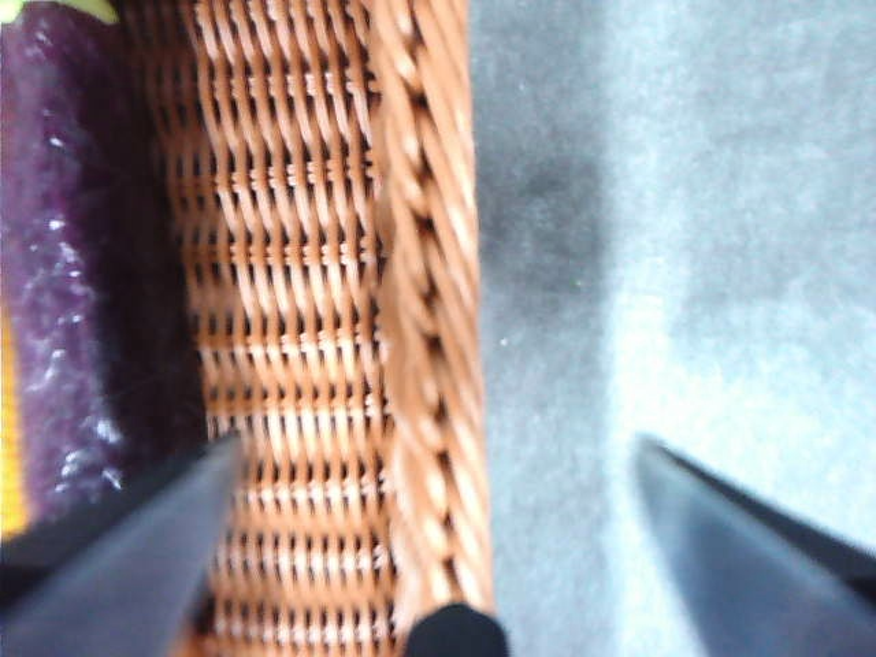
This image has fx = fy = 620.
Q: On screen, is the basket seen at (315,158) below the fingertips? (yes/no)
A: no
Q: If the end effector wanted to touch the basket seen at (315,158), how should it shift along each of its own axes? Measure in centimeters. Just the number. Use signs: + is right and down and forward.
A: [-3, -6, 6]
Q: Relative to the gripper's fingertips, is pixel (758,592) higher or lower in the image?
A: lower
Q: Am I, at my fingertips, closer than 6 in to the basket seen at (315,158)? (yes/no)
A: yes
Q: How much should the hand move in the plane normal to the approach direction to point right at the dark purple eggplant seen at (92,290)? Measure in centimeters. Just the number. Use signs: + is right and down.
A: [-8, -3]
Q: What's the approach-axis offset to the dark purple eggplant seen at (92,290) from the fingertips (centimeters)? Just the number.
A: 3
